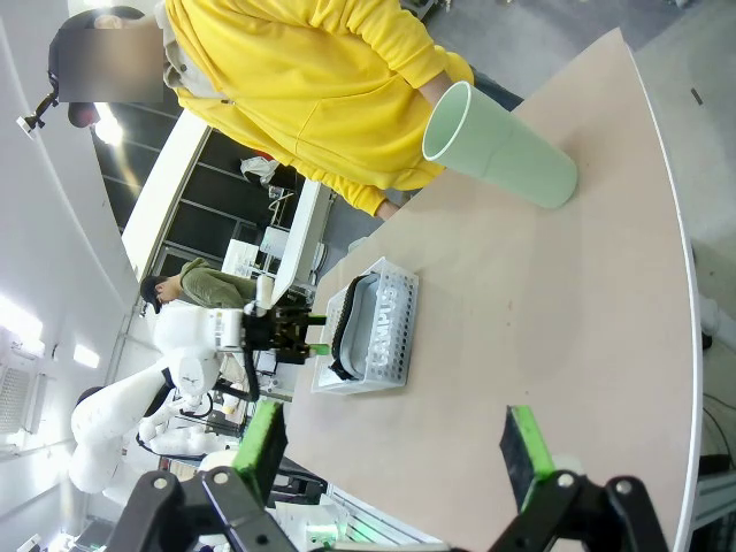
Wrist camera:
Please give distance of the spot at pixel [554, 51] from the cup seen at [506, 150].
2020 mm.
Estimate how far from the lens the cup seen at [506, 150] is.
372 mm.
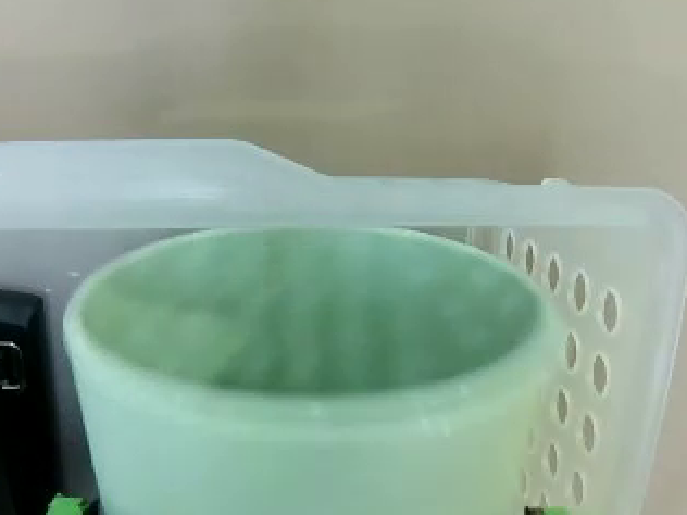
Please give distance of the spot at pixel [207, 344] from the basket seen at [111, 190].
41 mm.
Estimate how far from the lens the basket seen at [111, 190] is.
104 mm.
